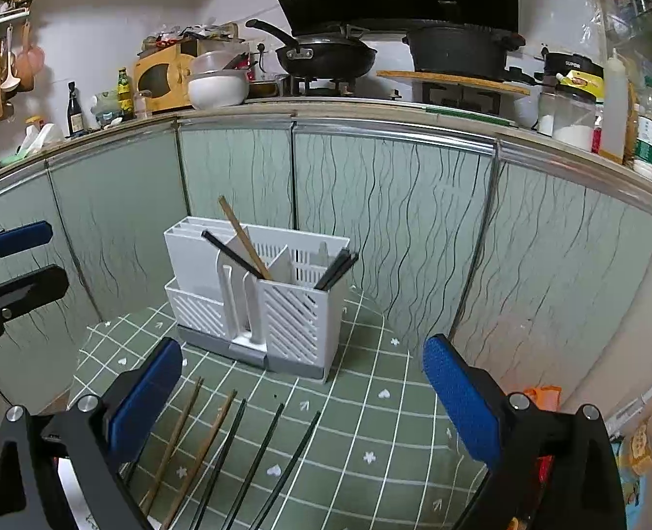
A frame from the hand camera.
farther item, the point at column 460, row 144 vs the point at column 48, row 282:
The point at column 460, row 144
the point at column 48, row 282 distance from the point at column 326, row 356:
31.3 cm
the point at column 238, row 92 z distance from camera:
73.6 cm
